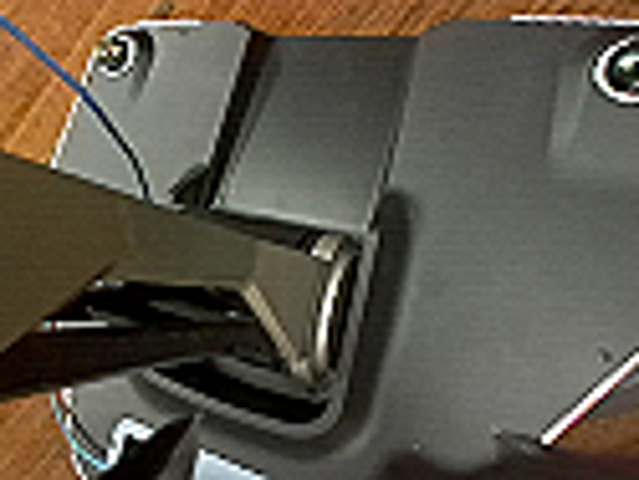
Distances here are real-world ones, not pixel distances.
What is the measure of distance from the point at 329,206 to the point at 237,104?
16.1 centimetres

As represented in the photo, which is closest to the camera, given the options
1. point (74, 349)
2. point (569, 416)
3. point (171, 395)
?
point (74, 349)

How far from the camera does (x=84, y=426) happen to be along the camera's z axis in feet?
1.610

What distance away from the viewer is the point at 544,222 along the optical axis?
38.8 centimetres

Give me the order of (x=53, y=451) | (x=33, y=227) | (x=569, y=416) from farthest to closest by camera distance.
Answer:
1. (x=53, y=451)
2. (x=569, y=416)
3. (x=33, y=227)

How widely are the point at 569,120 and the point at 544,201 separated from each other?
0.237ft

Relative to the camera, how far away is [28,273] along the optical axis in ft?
0.438

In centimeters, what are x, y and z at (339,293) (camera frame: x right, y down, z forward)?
(1.5, 4.1, 35.2)

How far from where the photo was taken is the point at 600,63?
39.8 cm

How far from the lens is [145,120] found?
0.516m

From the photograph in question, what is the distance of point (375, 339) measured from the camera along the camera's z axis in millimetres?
383

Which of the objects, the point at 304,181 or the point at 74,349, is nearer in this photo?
the point at 74,349

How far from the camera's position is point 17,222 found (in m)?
0.130

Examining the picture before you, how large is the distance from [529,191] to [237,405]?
299 millimetres

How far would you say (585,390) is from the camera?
35.6cm

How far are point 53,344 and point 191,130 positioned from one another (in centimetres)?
36.9

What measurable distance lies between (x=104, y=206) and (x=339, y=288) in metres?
0.217

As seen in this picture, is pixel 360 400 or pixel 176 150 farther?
pixel 176 150

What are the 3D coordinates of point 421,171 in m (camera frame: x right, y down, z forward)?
(0.088, -0.061, 0.415)

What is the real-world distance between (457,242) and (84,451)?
419mm

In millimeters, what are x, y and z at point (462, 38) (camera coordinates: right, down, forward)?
(129, -184, 433)

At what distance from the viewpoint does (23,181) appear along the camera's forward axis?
0.132 metres

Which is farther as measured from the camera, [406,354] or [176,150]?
[176,150]
